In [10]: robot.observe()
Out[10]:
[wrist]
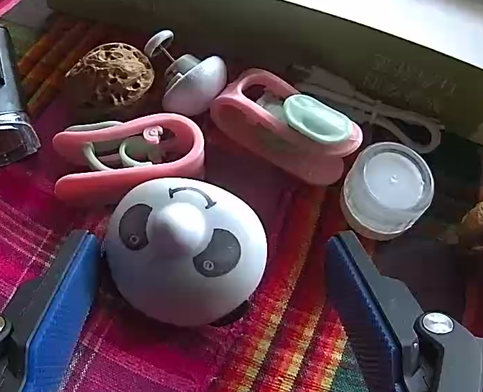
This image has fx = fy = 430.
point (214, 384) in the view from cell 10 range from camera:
4.3 inches.
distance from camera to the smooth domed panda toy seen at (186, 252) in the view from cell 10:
4.2 inches.
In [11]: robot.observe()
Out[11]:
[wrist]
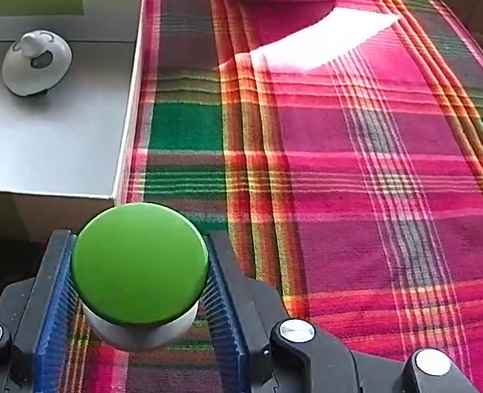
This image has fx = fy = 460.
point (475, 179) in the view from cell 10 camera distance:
5.7 inches.
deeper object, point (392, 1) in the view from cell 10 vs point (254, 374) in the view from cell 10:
Point (392, 1) in the view from cell 10.
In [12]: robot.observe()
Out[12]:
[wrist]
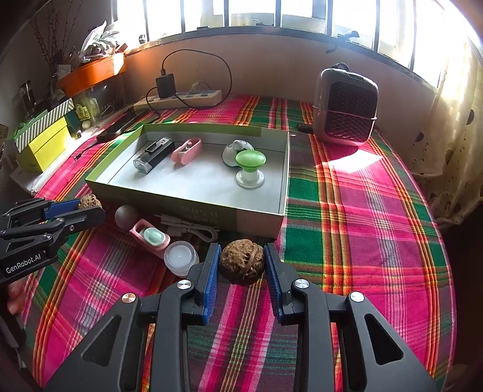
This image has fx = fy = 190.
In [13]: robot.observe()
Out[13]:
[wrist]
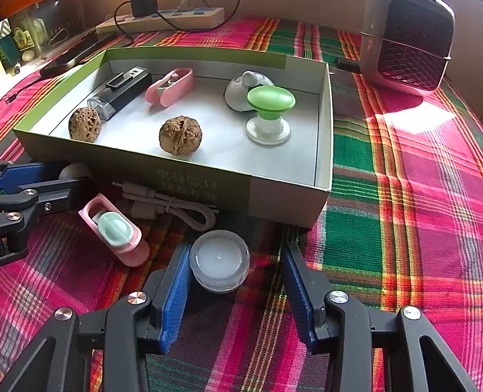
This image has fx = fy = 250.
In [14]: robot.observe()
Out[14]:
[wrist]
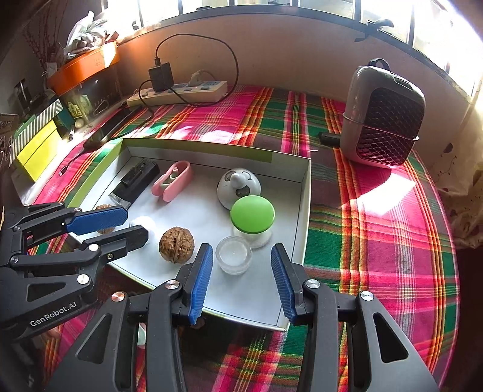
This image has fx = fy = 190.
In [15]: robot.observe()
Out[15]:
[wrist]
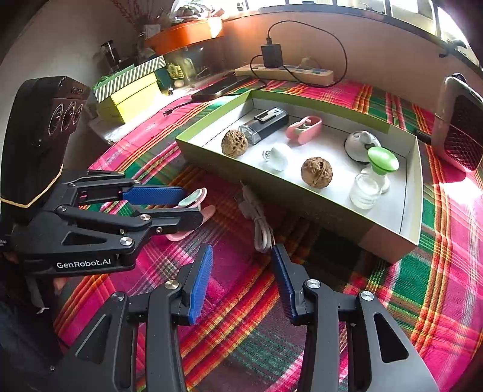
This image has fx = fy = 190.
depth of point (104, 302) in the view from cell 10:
4.6 inches.
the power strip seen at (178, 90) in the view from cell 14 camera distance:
13.2 inches.
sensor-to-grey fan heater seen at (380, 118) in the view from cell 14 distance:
5.8 inches.
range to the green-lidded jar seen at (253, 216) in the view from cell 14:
5.3 inches.
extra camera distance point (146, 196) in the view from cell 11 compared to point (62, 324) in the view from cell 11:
4.3 inches.
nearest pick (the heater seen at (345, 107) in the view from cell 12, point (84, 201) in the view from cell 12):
Point (84, 201) in the view from cell 12.
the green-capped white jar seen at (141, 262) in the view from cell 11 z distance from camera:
4.3 inches.
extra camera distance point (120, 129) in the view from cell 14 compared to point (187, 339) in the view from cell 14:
7.7 inches.
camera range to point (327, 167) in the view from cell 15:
5.6 inches.
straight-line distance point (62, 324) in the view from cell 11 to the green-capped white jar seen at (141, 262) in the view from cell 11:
1.0 inches.
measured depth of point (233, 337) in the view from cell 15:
3.9 inches.
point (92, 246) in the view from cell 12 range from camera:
6.1 inches.
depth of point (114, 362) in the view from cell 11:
6.1 inches.
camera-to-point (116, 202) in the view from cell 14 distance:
6.6 inches.
